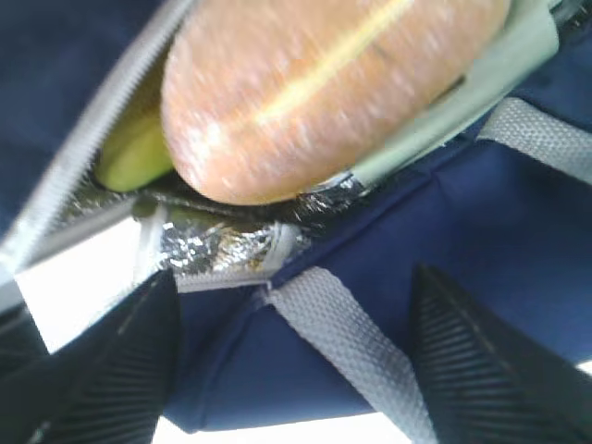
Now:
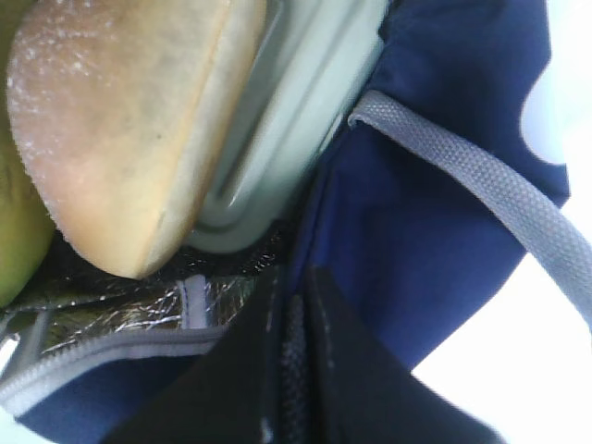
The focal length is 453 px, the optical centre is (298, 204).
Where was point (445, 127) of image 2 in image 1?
out of view
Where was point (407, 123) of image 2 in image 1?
out of view
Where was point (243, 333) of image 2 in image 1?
on the gripper
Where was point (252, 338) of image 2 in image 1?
on the gripper
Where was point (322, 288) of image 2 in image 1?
on the gripper
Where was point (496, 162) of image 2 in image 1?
out of view
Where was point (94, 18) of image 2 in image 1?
out of view
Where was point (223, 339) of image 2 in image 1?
on the gripper
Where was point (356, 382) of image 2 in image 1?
on the gripper
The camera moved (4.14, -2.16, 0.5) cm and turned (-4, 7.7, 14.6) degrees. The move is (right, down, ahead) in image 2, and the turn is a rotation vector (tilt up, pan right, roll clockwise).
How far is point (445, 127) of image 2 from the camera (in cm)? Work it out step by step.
Match in image 1: out of view, so can't triangulate
Estimated depth ≈ 14.8 cm
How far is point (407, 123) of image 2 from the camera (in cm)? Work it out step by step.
Match in image 1: out of view, so can't triangulate
Estimated depth ≈ 15.1 cm
